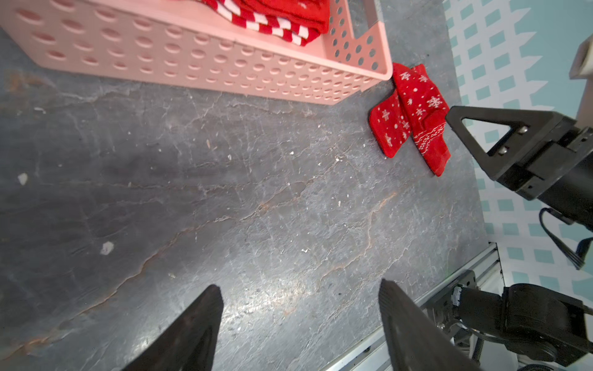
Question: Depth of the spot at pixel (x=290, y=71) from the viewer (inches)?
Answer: ~7.2 in

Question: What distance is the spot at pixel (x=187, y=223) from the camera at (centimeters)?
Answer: ~17.0 cm

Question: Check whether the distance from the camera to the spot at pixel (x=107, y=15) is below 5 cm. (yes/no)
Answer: no

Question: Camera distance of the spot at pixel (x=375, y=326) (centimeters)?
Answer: ~27.2 cm

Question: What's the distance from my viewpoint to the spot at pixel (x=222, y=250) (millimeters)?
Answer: ~182 mm

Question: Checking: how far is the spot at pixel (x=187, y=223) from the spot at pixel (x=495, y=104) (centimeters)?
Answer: ~78.9 cm

